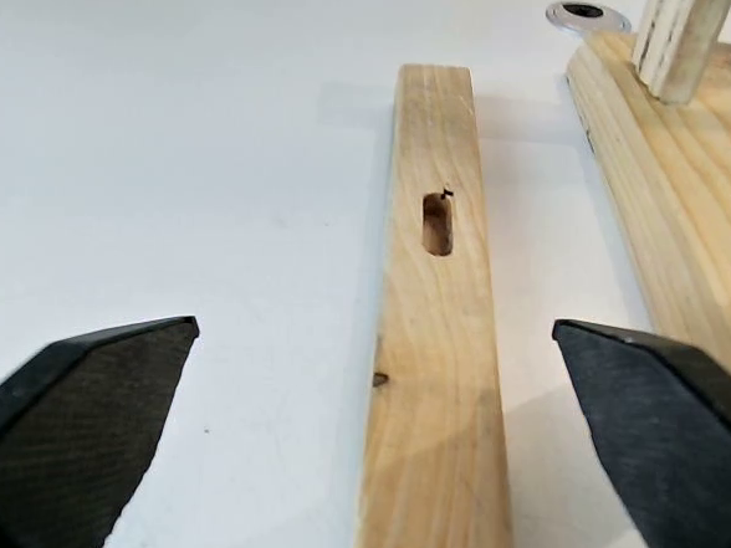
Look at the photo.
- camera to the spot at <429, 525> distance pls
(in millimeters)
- 88 millimeters
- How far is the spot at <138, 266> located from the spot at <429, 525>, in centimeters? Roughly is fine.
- 15 centimeters
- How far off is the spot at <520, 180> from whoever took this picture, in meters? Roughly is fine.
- 0.20 meters
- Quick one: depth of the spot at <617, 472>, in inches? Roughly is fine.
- 3 inches
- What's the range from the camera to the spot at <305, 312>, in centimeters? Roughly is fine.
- 15 centimeters
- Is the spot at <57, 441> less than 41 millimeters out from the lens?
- nope
